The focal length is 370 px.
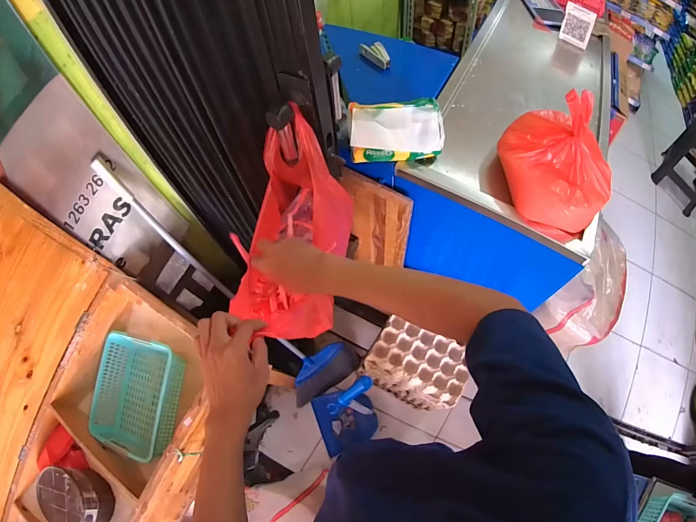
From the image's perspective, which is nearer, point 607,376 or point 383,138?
point 383,138

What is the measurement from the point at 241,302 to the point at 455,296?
11.32 inches

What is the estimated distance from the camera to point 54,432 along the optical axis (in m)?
0.716

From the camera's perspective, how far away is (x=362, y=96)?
82.2 cm

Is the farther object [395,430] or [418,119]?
[395,430]

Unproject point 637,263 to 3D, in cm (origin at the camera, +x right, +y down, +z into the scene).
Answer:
(146.8, 3.9, 145.9)

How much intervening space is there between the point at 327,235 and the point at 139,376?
0.719m

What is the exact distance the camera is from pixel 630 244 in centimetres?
154.8

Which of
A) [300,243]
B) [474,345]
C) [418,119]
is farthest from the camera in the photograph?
[418,119]

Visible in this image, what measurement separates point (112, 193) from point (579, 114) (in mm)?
997

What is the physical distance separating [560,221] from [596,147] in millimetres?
175

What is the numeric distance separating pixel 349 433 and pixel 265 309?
0.947 m

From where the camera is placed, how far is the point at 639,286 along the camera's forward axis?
139.4 centimetres

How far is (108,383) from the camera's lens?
0.837 metres

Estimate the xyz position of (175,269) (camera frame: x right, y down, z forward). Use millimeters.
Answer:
(-575, 34, 1153)

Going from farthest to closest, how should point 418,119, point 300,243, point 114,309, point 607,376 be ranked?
point 607,376, point 114,309, point 418,119, point 300,243

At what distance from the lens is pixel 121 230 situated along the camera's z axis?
0.831 metres

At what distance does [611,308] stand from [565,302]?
0.189 meters

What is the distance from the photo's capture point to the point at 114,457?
0.712 m

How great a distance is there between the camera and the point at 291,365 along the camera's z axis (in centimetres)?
127.9

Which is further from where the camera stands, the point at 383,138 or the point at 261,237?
the point at 383,138

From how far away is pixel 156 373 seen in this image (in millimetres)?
883

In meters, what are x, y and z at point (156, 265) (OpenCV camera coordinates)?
(-0.576, 0.020, 1.022)
